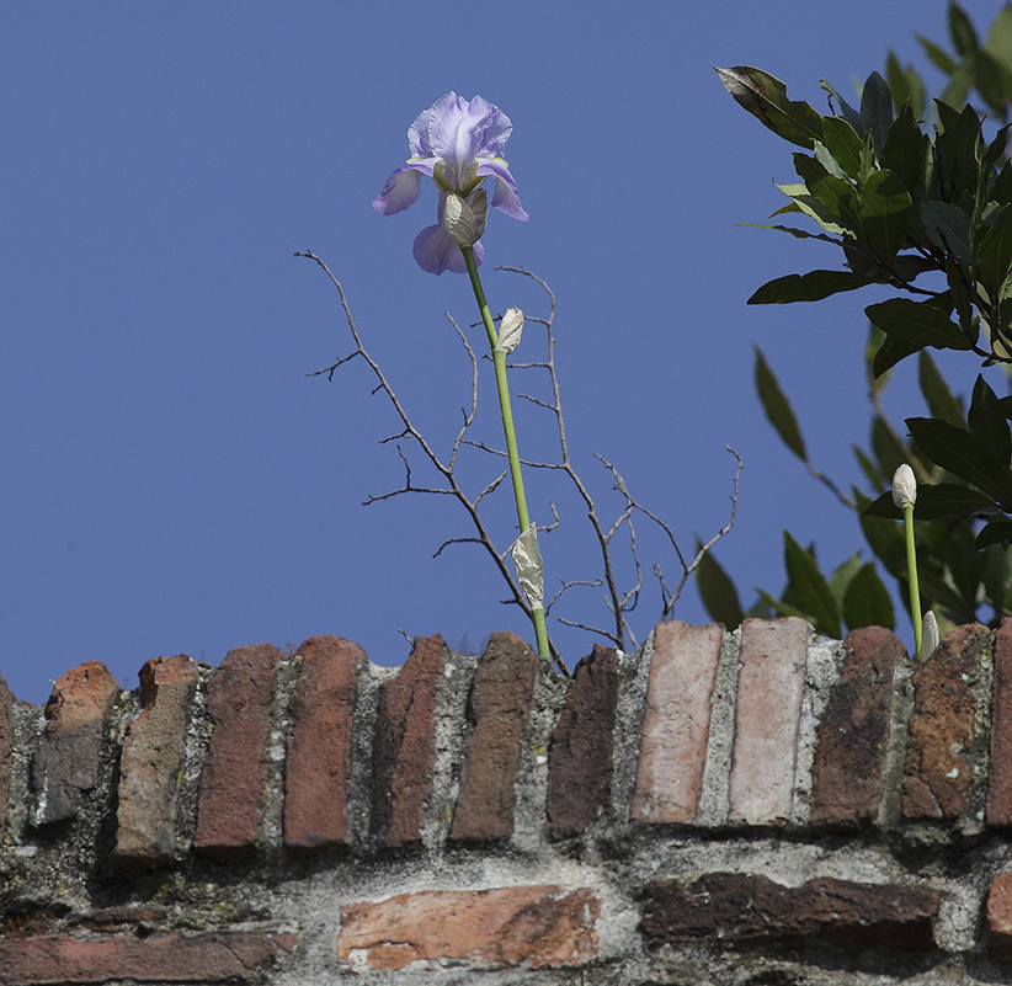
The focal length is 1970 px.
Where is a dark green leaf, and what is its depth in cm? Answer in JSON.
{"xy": [935, 502], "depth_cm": 159.9}
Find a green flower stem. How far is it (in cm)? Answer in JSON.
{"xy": [505, 427], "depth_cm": 154.8}
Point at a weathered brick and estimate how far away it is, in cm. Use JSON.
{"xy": [791, 912], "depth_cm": 126.4}
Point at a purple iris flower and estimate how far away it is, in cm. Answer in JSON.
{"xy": [452, 169], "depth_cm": 158.0}
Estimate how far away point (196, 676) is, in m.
1.410
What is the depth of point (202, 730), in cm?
138.6
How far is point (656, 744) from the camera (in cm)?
132.8
